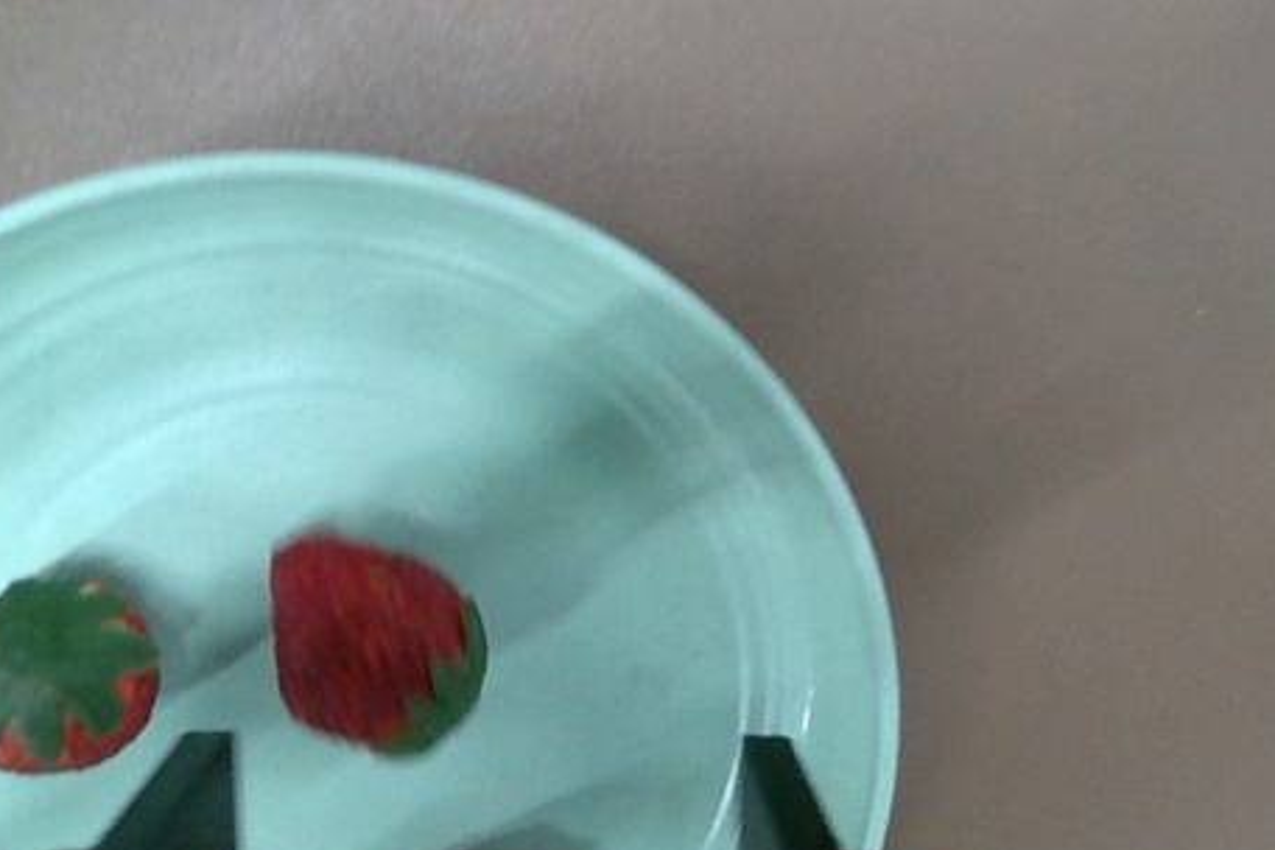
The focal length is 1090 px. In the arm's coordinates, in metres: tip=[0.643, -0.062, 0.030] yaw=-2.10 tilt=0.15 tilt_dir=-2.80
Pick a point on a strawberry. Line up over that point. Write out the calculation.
Strawberry: at (376, 636)
Going straight down, the gripper lands at: (481, 706)
Offset right in the image ≈ -0.017 m
Offset up in the image ≈ 0.015 m
Image right, in the arm's axes = (cos(yaw), sin(yaw)) = (cos(-2.10), sin(-2.10)) = (-0.505, -0.863)
Image up, in the arm's axes = (-sin(yaw), cos(yaw)) = (0.863, -0.505)
Move = offset right · image right + offset up · image up = -0.017 · (-0.505, -0.863) + 0.015 · (0.863, -0.505) = (0.022, 0.007) m
New position = tip + move = (0.643, -0.062) + (0.022, 0.007) = (0.665, -0.055) m
Distance to move = √(0.022² + 0.007²) = 0.023 m
Already lined up (within 0.02 m)? 0.023 ≥ 0.02, so no
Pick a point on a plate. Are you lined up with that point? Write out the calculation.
Plate: at (171, 367)
Going straight down, the gripper lands at: (481, 706)
Offset right in the image ≈ -0.049 m
Offset up in the image ≈ 0.060 m
Image right, in the arm's axes = (cos(yaw), sin(yaw)) = (cos(-2.10), sin(-2.10)) = (-0.505, -0.863)
Image up, in the arm's axes = (-sin(yaw), cos(yaw)) = (0.863, -0.505)
Move = offset right · image right + offset up · image up = -0.049 · (-0.505, -0.863) + 0.060 · (0.863, -0.505) = (0.077, 0.012) m
New position = tip + move = (0.643, -0.062) + (0.077, 0.012) = (0.720, -0.050) m
Distance to move = √(0.077² + 0.012²) = 0.078 m
Lined up (within 0.02 m)? 0.078 ≥ 0.02, so no
